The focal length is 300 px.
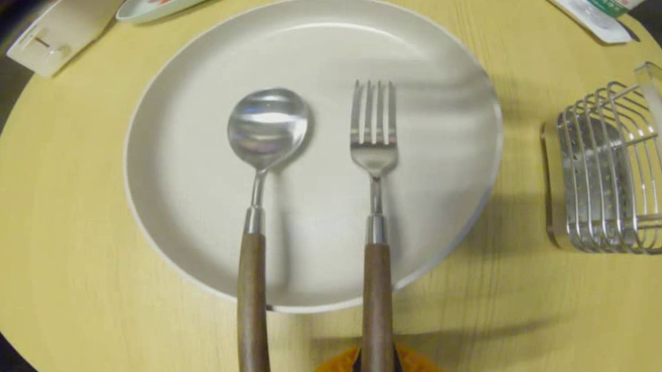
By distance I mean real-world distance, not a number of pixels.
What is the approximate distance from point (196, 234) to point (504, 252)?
0.161 m

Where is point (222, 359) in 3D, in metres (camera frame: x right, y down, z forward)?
(-0.065, 0.103, 0.129)

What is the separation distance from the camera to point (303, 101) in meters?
0.154

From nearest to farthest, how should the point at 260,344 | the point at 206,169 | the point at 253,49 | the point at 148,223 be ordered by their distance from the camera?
the point at 260,344, the point at 148,223, the point at 206,169, the point at 253,49

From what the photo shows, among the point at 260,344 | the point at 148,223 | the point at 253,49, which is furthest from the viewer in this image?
the point at 253,49

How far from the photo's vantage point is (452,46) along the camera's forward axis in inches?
5.76

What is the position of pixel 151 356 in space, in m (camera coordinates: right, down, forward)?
(-0.120, 0.110, 0.130)

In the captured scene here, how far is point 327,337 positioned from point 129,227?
143 mm

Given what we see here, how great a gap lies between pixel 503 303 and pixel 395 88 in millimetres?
150

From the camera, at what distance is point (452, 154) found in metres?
0.139

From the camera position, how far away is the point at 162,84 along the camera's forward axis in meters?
0.152

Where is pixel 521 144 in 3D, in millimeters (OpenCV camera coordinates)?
(115, -36, 157)

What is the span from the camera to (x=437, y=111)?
5.94 inches

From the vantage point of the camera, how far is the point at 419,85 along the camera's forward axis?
6.19 inches

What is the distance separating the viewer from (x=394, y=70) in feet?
0.531

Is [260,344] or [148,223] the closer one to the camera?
[260,344]

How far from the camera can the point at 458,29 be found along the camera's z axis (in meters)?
0.189

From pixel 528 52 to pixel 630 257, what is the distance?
0.206 meters

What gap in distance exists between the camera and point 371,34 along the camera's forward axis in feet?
0.552

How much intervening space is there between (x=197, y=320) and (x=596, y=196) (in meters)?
0.225

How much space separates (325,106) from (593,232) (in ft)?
0.518

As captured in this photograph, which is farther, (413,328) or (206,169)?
(206,169)

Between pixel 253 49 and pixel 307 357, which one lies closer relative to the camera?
pixel 307 357
